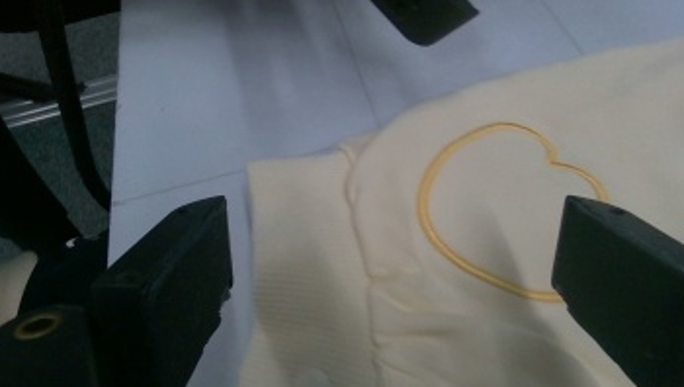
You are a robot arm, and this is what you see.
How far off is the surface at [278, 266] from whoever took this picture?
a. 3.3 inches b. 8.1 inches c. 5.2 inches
c.
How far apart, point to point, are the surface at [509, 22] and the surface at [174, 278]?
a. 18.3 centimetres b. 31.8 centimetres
a.
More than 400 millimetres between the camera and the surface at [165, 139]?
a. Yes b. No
b.
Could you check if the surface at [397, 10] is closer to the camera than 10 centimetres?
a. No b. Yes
a.
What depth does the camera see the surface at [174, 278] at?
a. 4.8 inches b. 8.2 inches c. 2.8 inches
c.
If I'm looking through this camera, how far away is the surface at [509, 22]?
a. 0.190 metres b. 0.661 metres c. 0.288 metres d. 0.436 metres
a.
